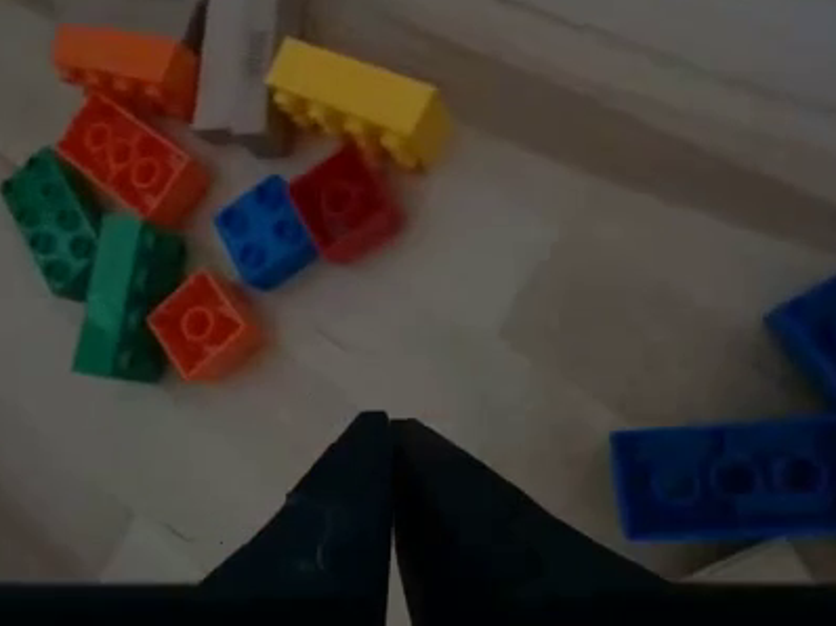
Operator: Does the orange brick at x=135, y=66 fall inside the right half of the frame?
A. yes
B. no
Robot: B.
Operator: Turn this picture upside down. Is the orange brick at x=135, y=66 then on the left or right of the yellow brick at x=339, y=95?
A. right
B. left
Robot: A.
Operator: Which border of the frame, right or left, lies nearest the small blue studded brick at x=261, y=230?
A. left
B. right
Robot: A.
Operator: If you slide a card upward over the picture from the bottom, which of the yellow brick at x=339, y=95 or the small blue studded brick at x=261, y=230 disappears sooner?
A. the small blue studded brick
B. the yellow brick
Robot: A.
